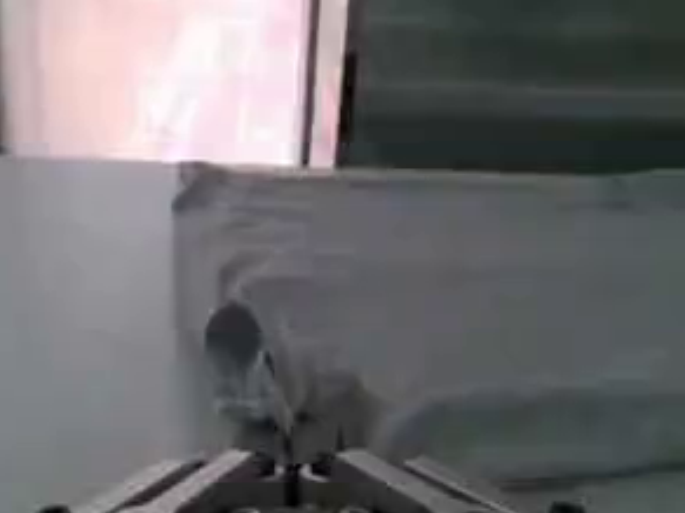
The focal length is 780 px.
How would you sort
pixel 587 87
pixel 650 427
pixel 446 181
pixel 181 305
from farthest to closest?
1. pixel 587 87
2. pixel 446 181
3. pixel 181 305
4. pixel 650 427

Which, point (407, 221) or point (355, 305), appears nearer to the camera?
point (355, 305)

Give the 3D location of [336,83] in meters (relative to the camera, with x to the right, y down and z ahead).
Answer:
(-0.011, -0.213, 0.958)

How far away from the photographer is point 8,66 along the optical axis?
156.8cm

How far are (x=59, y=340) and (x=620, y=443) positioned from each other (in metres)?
0.215

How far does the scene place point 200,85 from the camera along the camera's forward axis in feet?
5.269

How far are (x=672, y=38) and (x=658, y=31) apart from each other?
0.092ft

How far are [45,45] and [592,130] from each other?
1.089m

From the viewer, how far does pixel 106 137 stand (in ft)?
5.395

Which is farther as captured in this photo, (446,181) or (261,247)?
(446,181)

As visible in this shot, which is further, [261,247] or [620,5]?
[620,5]

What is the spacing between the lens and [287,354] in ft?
0.893

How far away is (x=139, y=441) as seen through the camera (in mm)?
259

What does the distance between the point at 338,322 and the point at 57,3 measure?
1423mm

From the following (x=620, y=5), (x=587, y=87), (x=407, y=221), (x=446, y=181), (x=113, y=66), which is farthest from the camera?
(x=113, y=66)

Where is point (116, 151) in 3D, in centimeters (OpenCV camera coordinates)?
(-50.2, -23.3, 165.8)

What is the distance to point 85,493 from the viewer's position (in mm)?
235

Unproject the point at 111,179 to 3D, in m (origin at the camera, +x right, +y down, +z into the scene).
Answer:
(-0.150, -0.050, 0.484)

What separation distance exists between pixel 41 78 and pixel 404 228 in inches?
53.97

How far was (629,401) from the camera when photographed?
0.285 meters

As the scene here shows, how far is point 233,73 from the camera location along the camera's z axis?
159.9 centimetres

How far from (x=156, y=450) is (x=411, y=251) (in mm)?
202

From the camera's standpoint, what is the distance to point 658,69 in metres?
1.215
